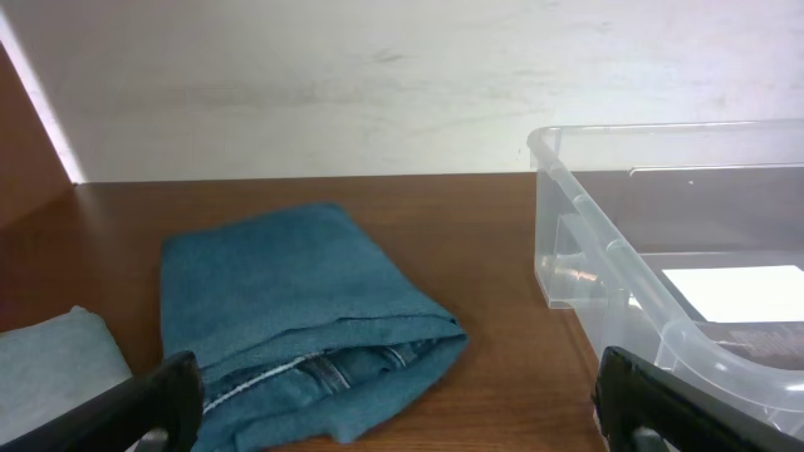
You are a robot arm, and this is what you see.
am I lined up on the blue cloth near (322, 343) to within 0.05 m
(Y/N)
N

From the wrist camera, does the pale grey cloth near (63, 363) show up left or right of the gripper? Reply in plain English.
My answer: left.

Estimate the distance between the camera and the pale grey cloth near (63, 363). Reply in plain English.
The camera is 0.270 m from the pale grey cloth near (63, 363).

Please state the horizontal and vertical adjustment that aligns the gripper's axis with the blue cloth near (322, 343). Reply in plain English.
To center the blue cloth near (322, 343) on the tool axis, the gripper moves 0.051 m left and 0.109 m down.

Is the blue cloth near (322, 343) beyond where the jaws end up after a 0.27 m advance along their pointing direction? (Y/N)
N

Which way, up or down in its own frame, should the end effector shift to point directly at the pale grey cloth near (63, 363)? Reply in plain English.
In the tool frame, the vertical direction toward the pale grey cloth near (63, 363) is down.

